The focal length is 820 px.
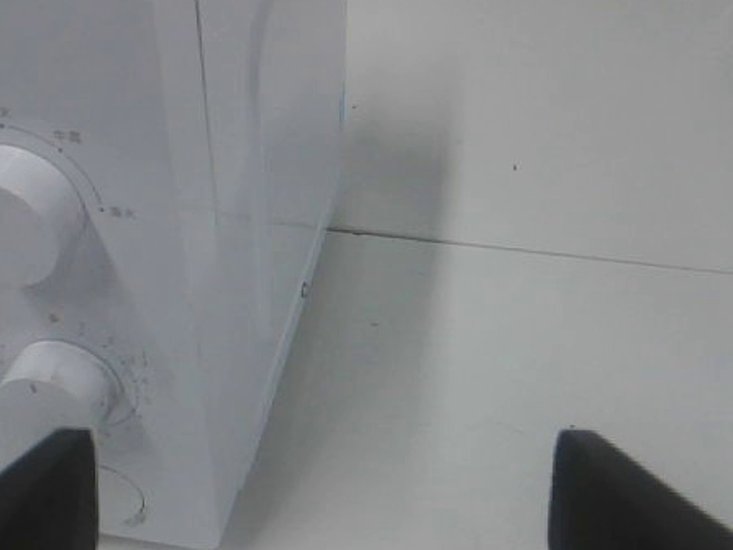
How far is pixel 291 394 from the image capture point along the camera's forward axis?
42.3 centimetres

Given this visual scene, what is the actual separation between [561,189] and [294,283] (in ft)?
0.81

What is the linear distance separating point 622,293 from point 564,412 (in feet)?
0.36

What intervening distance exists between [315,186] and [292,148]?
81 millimetres

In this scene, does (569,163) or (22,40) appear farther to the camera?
(569,163)

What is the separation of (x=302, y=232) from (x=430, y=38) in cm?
41.3

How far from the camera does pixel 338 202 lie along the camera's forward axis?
22.04 inches

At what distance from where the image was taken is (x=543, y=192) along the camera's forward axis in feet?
1.90

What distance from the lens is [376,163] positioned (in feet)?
1.98

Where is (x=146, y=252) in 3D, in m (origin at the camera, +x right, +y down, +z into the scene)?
(-0.065, -0.007, 0.239)

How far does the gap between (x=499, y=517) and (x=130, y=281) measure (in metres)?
0.21

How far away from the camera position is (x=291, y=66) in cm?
35.1

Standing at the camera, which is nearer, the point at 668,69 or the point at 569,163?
the point at 569,163

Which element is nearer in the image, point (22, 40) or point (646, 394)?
point (22, 40)

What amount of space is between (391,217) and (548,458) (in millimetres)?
209

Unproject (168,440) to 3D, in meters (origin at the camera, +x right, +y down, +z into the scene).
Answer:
(-0.071, 0.059, 0.291)

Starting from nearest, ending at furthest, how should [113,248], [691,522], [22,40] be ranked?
[691,522], [22,40], [113,248]

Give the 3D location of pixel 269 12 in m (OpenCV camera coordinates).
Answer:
(-0.036, -0.097, 0.303)

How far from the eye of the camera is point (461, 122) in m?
0.66

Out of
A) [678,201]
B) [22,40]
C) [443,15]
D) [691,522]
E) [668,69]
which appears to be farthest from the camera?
[443,15]

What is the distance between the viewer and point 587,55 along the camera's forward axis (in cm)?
76.0

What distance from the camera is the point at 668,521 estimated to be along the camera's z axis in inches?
3.70

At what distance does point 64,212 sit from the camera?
0.730 feet
